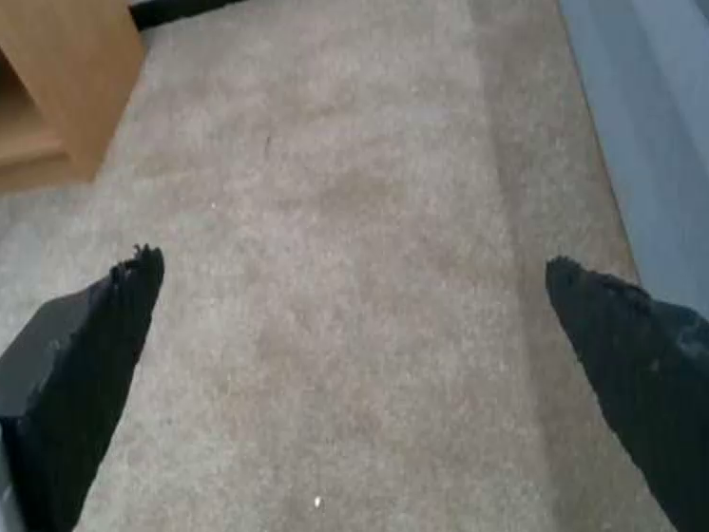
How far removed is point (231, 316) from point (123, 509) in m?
0.209

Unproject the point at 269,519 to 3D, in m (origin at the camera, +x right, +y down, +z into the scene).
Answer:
(-0.087, 0.194, 0.464)

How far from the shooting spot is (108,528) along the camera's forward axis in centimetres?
48.7

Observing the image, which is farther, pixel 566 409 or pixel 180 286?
pixel 180 286

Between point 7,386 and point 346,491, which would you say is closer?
point 7,386

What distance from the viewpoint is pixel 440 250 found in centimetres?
58.5

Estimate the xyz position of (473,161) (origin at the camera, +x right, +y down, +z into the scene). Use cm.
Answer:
(16.1, -10.7, 64.8)

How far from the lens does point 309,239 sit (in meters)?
0.635

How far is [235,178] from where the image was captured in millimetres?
733

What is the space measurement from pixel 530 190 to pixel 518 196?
16mm

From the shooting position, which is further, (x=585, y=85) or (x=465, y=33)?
(x=465, y=33)

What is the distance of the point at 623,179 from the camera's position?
53.5 cm

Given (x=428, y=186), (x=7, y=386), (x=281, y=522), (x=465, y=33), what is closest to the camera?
(x=7, y=386)

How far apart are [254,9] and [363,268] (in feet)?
2.049

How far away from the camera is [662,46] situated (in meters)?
0.420

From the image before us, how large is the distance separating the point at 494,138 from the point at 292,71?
38.4 centimetres

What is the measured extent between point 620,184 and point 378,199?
285 mm

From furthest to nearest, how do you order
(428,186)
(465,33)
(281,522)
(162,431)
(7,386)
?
(465,33)
(428,186)
(162,431)
(281,522)
(7,386)

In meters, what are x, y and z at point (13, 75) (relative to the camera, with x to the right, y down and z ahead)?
(-0.745, -0.313, 0.949)

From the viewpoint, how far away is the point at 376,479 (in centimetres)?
46.4

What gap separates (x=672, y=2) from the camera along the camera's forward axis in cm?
39.8

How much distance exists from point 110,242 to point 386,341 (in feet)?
1.562

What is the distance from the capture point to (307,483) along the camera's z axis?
0.474 metres
